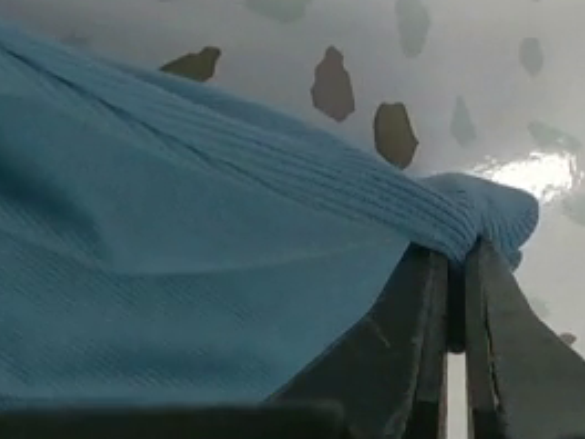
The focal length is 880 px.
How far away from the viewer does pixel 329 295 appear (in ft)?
0.76

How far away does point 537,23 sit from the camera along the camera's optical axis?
0.807 ft

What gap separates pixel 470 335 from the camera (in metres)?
0.10

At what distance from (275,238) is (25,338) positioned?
7.2 cm

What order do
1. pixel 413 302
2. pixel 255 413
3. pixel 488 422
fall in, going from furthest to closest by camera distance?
pixel 413 302, pixel 488 422, pixel 255 413

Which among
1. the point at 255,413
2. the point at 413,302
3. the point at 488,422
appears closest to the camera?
the point at 255,413

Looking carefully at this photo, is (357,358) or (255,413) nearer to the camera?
(255,413)

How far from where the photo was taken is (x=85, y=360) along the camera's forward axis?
243 mm

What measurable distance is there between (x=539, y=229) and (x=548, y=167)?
0.79 inches

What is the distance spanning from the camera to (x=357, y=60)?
0.25m

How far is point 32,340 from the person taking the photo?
0.24m

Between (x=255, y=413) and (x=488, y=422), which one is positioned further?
(x=488, y=422)

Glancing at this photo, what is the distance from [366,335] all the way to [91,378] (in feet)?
0.52

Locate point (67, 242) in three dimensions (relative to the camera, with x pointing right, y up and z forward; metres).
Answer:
(-0.052, -0.005, 0.222)

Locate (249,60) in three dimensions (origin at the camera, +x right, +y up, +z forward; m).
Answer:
(-0.011, 0.044, 0.247)

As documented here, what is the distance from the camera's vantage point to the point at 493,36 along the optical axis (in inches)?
9.71

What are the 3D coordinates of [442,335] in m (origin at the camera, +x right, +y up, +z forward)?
(0.017, -0.013, 0.099)

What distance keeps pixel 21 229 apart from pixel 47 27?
5.7 cm

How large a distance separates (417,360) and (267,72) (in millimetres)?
166

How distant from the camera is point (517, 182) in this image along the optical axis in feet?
0.85

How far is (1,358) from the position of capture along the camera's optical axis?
0.794 feet

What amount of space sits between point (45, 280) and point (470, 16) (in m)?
0.13
